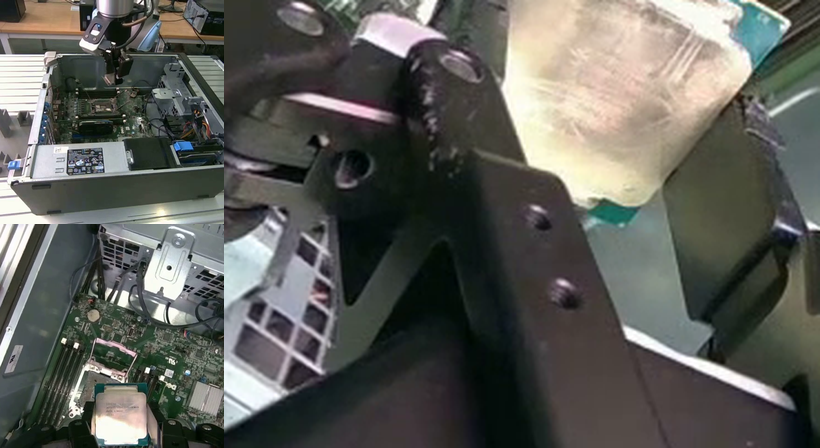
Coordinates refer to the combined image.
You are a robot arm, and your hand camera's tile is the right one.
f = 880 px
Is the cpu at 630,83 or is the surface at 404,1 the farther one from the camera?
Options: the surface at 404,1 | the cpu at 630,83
the surface at 404,1
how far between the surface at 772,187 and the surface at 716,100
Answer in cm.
2.2 cm.
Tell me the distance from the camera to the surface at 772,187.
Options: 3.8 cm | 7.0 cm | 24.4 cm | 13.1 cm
13.1 cm
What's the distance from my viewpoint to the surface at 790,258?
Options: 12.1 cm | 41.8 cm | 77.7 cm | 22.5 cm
12.1 cm
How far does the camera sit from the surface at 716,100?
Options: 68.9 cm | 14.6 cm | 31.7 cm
14.6 cm
